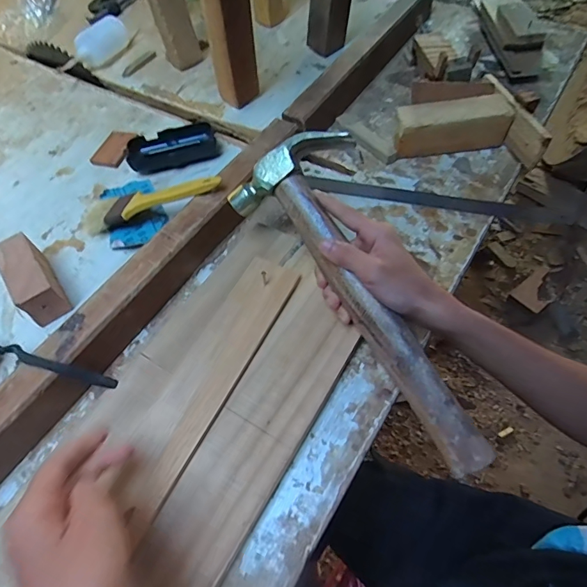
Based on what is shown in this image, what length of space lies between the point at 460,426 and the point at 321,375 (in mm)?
114

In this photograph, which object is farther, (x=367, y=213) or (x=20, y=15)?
(x=20, y=15)

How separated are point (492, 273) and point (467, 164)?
90.6 centimetres

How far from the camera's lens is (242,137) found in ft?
1.91

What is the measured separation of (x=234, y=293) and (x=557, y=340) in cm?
113.7

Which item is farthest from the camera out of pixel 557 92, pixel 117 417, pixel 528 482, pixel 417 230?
pixel 528 482

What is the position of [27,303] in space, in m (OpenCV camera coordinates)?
(-0.247, 0.009, 0.397)

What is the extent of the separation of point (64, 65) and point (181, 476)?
66.1 cm

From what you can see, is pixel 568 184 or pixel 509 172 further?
pixel 568 184

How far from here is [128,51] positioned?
2.384 ft

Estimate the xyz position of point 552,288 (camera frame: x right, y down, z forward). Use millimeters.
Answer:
(763, -16, 1264)

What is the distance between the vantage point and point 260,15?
734mm

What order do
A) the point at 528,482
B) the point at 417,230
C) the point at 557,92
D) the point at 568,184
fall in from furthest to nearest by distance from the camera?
the point at 568,184
the point at 528,482
the point at 557,92
the point at 417,230

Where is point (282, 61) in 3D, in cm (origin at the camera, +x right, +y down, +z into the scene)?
(-1.7, -35.8, 66.0)

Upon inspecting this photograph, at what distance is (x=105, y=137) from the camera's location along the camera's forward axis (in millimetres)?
589

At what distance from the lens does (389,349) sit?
0.35m

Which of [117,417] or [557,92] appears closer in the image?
[117,417]

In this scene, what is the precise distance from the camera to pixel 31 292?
0.40 m

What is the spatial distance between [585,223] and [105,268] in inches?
57.93

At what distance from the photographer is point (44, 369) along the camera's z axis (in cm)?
34.2

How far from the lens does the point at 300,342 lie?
376mm

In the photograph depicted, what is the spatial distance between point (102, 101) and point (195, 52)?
0.16 meters

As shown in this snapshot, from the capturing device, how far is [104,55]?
0.69m
